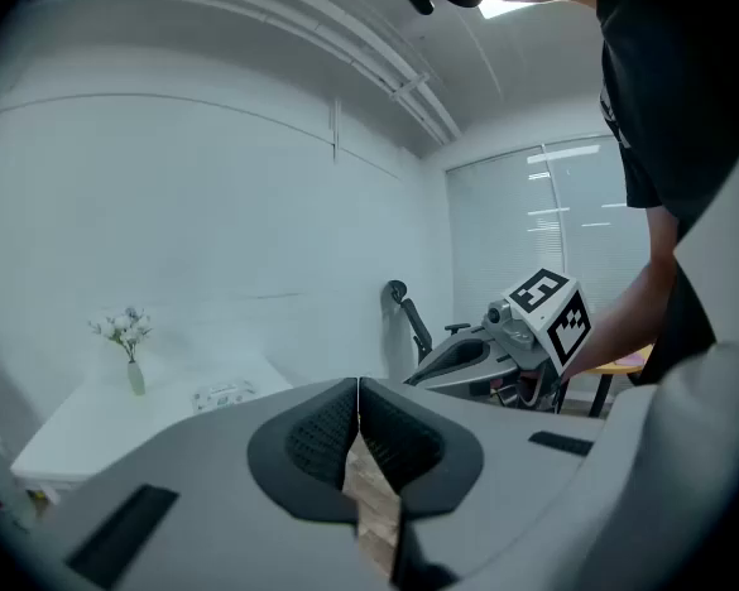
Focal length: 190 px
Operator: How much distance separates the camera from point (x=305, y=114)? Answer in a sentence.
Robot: That's 1.10 m.
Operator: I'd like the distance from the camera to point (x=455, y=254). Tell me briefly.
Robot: Depth: 2.23 m.
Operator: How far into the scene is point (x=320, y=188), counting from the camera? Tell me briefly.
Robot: Depth: 1.26 m.
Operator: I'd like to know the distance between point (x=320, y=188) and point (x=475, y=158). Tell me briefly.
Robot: Just about 1.99 m.
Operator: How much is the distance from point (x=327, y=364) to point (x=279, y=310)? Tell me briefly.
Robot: Looks like 0.55 m.
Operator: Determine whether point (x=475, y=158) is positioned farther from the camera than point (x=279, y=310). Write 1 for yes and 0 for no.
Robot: 1
